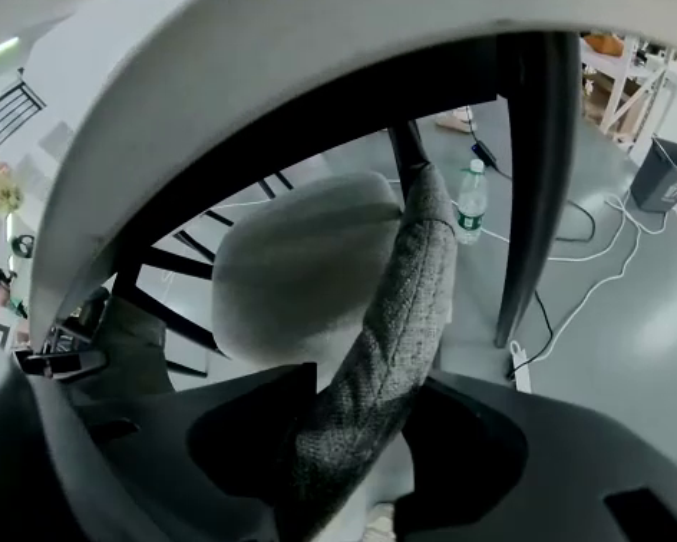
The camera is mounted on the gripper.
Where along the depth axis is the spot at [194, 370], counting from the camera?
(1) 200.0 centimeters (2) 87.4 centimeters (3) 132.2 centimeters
2
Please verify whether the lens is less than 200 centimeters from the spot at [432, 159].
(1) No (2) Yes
2
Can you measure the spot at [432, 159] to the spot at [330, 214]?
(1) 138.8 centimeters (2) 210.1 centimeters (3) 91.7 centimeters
3
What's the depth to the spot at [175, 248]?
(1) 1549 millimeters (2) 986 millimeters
1
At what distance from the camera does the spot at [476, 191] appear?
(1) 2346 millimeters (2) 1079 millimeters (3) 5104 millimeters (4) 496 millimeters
4
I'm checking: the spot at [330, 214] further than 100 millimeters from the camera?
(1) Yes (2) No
1
